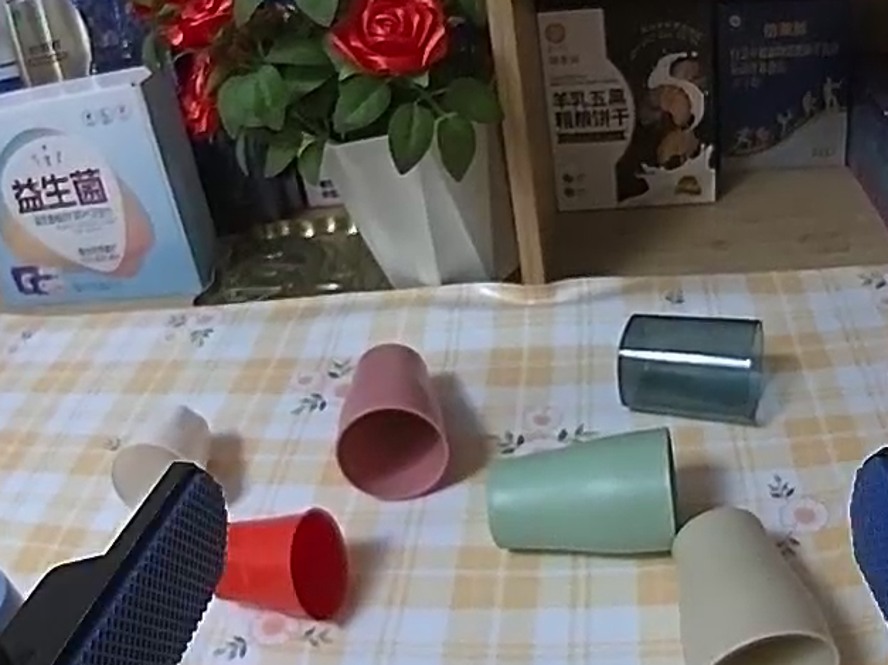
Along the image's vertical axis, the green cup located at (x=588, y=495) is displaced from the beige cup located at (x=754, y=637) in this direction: up.
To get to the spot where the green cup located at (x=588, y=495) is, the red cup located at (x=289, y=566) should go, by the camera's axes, 0.157 metres to the right, 0.034 metres up and 0.032 metres forward.
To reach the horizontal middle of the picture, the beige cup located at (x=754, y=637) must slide left.
